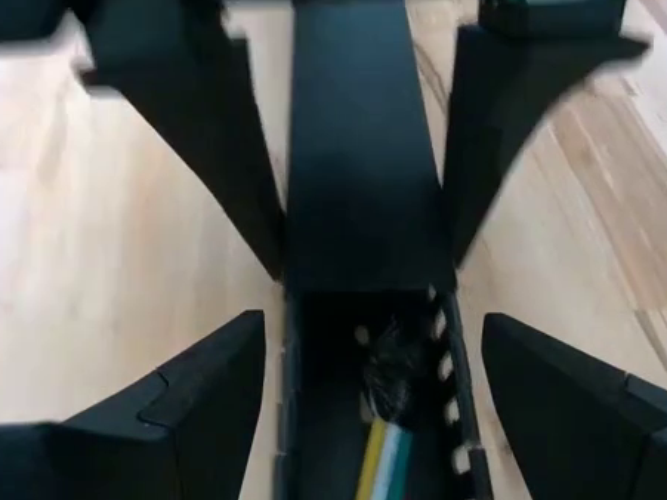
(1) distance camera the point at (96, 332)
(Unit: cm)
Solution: 17.8 cm
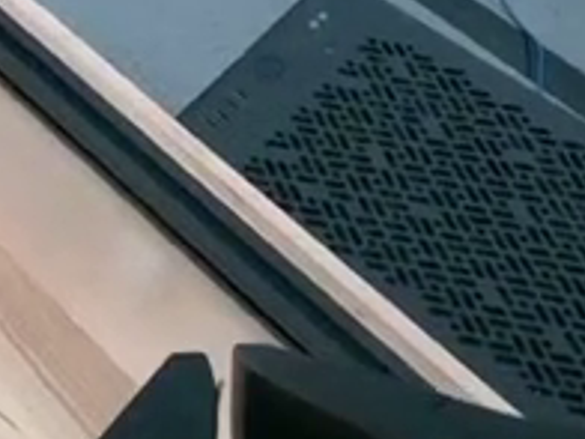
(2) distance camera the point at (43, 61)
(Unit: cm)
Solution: 41.2 cm
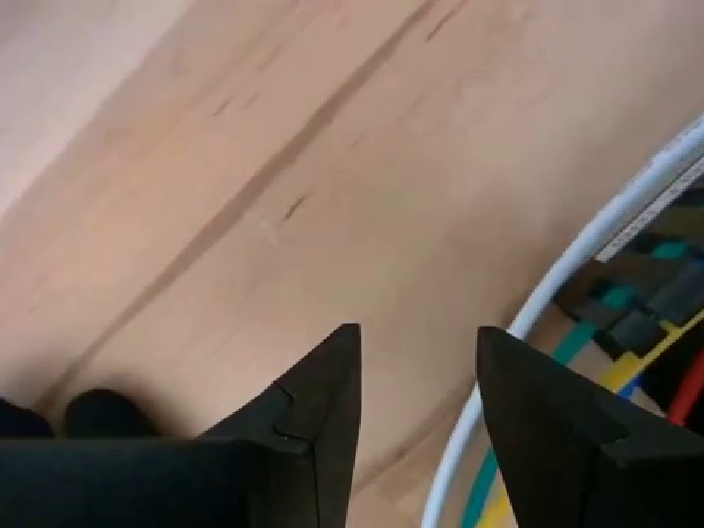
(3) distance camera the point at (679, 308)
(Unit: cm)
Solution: 9.2 cm
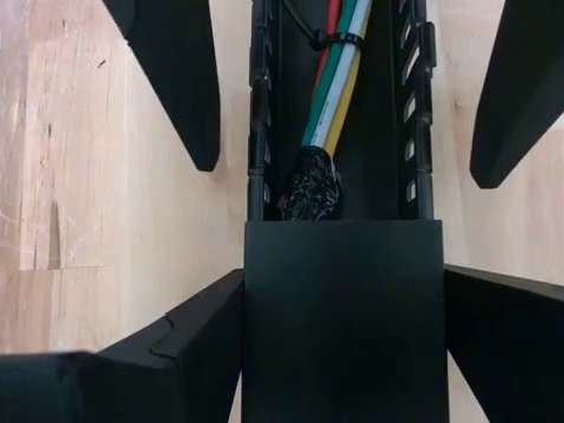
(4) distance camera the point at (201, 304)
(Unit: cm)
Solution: 7.9 cm
